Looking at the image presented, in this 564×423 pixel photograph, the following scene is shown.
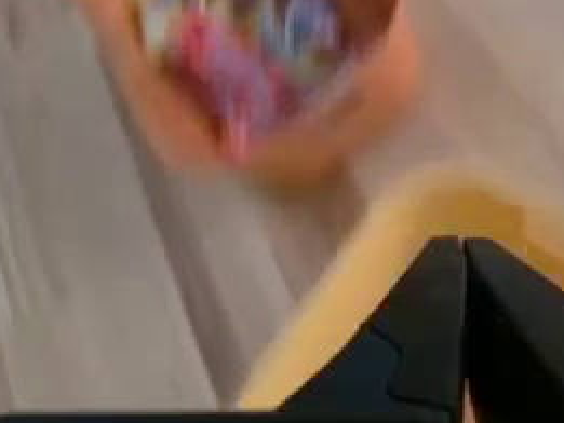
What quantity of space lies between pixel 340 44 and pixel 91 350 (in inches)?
6.56

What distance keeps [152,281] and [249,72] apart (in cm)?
9.8

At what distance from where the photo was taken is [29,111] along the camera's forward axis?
37.8cm

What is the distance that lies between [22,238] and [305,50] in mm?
160

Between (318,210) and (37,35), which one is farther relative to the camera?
(37,35)

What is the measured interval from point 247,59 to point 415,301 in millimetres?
247

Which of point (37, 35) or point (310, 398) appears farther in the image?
point (37, 35)

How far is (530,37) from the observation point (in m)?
0.266

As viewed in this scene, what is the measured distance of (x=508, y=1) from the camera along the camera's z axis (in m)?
0.275

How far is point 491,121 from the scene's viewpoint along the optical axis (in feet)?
0.868

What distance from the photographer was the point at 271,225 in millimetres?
296

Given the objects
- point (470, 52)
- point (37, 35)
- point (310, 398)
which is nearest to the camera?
point (310, 398)

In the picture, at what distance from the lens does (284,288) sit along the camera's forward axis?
0.286m

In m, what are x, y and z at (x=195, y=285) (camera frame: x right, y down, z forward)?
(-0.034, 0.030, 0.305)

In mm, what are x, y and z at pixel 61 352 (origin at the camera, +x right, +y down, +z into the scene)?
(-91, 59, 326)

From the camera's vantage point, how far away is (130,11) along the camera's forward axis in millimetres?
335

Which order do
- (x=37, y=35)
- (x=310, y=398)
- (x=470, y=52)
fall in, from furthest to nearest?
(x=37, y=35) → (x=470, y=52) → (x=310, y=398)

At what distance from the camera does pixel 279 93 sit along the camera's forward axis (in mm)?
302

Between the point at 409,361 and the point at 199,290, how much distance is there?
0.241m

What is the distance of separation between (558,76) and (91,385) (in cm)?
22.7

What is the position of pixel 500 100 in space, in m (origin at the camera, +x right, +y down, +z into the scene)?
(0.086, -0.043, 0.265)

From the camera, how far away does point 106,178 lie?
342 millimetres
